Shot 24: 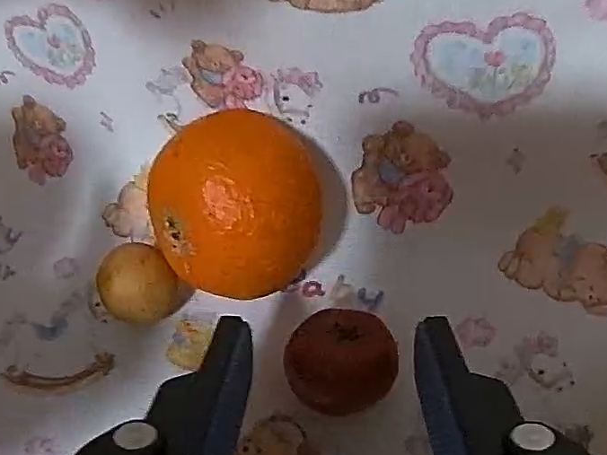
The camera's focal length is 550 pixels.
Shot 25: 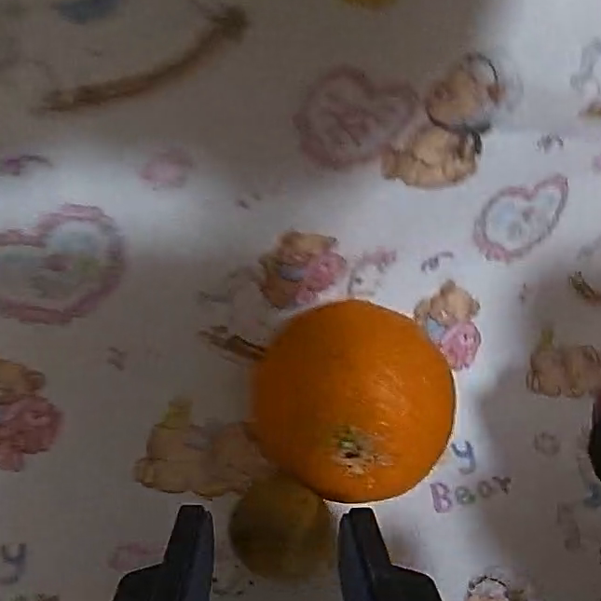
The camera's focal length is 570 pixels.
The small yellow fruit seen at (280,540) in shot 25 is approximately 2.6 centimetres in width.
